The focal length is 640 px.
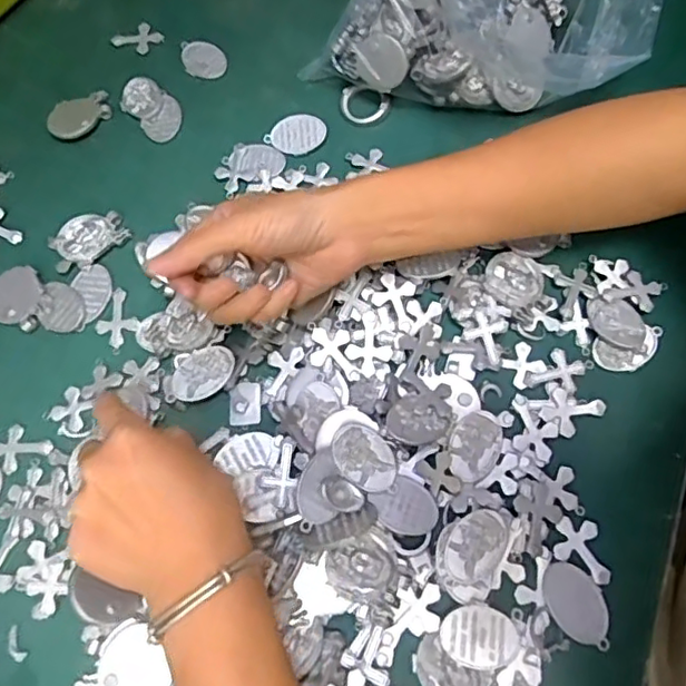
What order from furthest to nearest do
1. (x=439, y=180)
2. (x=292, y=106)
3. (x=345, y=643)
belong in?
(x=292, y=106)
(x=345, y=643)
(x=439, y=180)

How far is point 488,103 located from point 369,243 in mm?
177

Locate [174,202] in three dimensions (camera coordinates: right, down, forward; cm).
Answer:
(-12.1, -10.4, 46.1)

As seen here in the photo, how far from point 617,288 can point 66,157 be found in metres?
0.41

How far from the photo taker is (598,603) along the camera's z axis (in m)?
0.37

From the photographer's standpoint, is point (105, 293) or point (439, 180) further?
point (105, 293)

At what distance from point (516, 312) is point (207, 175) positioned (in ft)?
0.79

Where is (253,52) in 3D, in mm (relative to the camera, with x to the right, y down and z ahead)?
(-73, -238, 501)

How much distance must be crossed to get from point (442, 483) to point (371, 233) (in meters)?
0.15

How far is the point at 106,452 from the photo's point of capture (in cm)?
33.2

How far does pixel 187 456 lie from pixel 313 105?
27.9 cm

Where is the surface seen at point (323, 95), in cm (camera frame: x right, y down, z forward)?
(-1.5, -19.3, 47.7)

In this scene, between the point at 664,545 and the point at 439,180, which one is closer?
the point at 439,180

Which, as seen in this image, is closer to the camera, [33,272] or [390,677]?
[390,677]

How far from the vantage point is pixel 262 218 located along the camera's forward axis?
13.48 inches

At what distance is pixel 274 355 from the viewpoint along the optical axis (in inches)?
16.45

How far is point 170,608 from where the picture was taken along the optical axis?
31.8 centimetres

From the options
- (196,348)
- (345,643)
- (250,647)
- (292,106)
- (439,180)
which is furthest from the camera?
(292,106)

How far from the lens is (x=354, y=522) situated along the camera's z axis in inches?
14.38

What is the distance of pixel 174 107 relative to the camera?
0.49 meters

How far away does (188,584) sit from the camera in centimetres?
31.7

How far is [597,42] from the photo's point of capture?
42.8cm

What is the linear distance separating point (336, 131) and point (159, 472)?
27.1 centimetres
